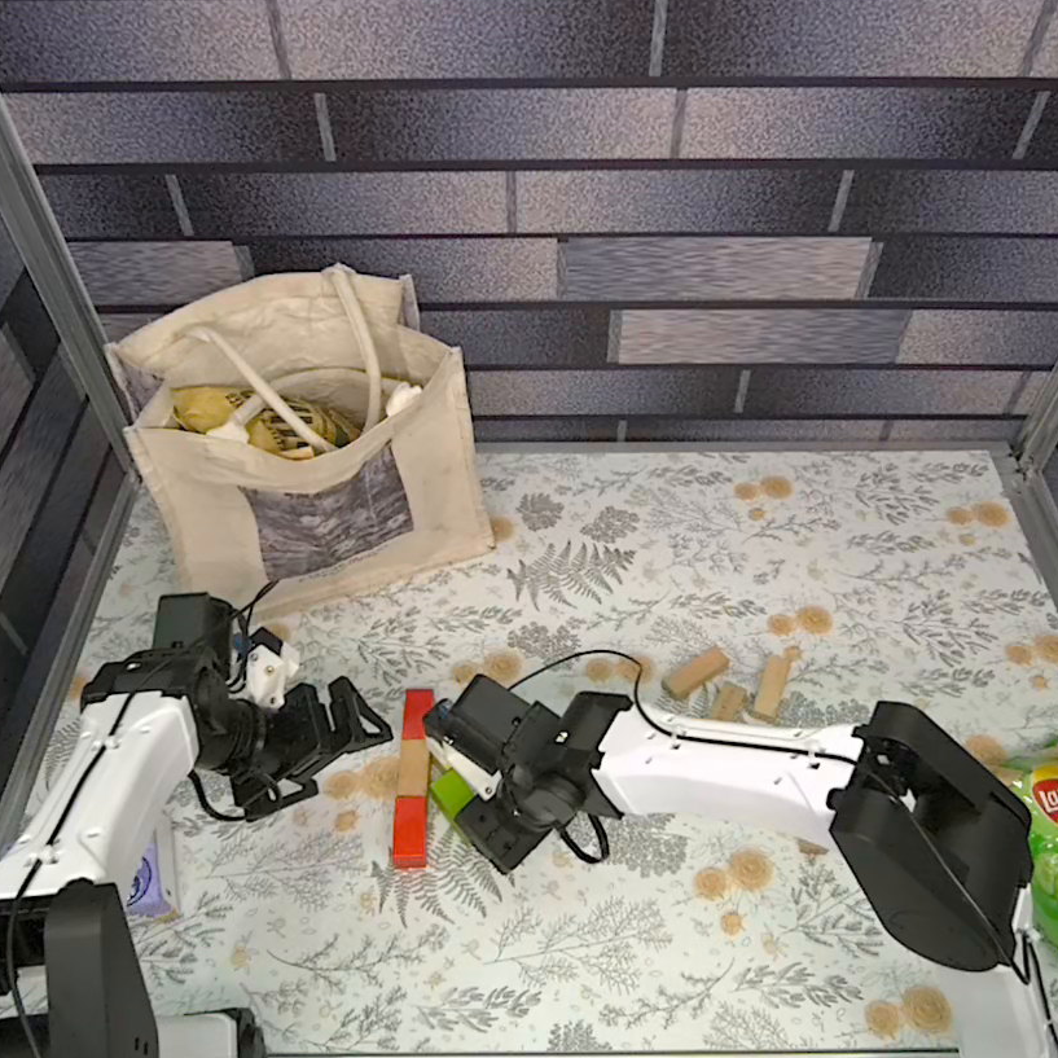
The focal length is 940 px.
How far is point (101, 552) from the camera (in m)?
1.194
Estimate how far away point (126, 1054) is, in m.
0.440
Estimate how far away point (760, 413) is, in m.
1.242
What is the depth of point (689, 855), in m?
0.897
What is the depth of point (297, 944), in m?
0.848
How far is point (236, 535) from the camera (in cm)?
95.0
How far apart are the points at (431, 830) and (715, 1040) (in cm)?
31.3
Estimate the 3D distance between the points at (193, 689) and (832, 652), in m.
0.695
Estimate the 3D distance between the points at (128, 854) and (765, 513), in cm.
85.5
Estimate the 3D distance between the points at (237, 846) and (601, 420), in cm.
68.0
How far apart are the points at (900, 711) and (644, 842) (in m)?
0.432
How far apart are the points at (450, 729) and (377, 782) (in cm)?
25.8
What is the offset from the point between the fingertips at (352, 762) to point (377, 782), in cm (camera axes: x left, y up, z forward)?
-0.8, -4.1, 8.5
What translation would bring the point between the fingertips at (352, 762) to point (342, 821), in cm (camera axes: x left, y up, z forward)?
2.2, -7.3, 6.0
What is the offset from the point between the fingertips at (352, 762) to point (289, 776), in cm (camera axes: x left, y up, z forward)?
3.3, 1.1, -9.2
